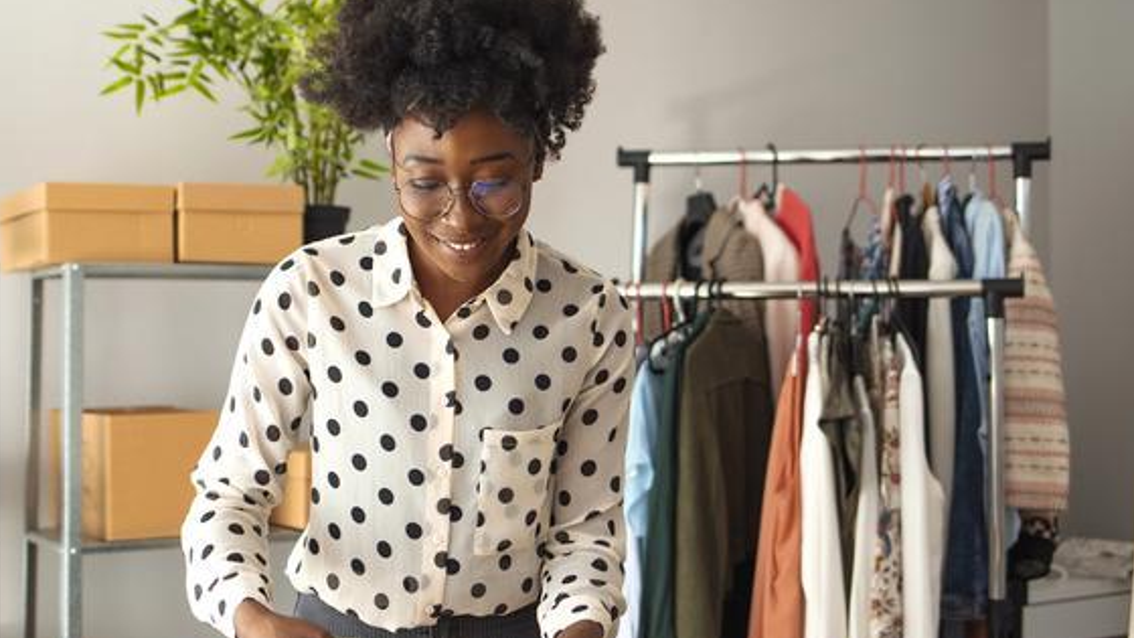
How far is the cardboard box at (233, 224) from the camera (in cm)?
321.1
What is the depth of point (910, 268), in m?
3.93
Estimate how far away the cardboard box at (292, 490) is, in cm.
331.8
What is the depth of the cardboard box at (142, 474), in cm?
316.0
